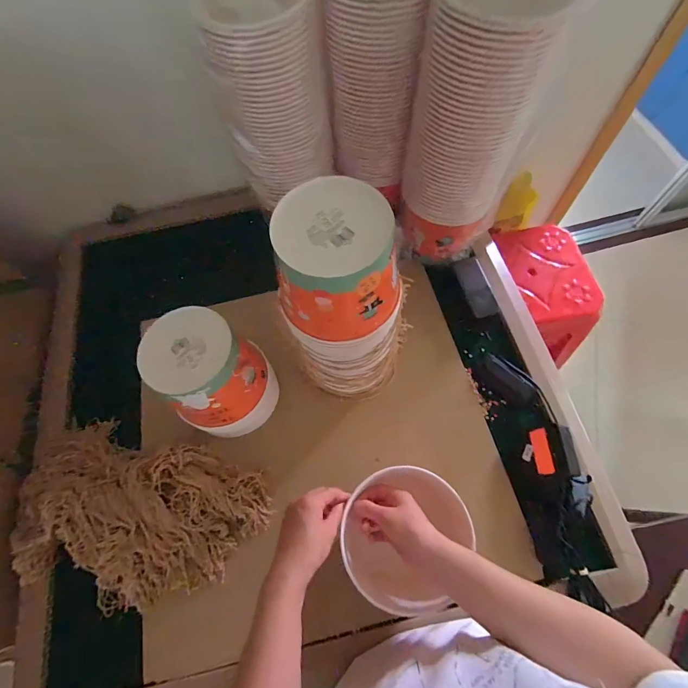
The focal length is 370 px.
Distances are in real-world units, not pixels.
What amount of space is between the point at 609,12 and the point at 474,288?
0.762 meters

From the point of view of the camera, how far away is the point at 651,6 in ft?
2.688

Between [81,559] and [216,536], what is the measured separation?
0.195m

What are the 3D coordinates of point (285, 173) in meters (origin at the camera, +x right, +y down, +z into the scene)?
(-0.094, -0.272, 0.591)

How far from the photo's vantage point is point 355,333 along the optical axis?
46.1 centimetres

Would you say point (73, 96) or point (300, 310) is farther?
point (73, 96)

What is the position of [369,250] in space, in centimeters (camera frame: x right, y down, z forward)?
(2.6, -9.5, 37.4)

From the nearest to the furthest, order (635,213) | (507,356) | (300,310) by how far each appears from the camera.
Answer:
1. (300,310)
2. (507,356)
3. (635,213)

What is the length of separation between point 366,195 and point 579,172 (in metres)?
1.134

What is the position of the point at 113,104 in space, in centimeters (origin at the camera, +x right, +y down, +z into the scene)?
(-43.9, -45.5, 70.5)

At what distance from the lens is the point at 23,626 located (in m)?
0.558

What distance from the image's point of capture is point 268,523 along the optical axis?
23.02 inches

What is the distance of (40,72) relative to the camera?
634 millimetres

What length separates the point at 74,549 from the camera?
549mm

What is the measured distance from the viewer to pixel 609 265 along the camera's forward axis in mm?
1552

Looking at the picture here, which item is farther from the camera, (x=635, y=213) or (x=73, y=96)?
(x=635, y=213)

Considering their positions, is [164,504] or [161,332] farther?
[164,504]

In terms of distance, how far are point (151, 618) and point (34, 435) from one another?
0.372 m

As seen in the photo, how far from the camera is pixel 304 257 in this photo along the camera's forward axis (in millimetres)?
374

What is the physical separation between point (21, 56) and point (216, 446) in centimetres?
72.0

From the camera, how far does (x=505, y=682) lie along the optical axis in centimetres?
30.7

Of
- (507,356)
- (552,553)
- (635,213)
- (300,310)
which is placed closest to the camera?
(300,310)

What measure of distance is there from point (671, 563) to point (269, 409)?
1.097 metres
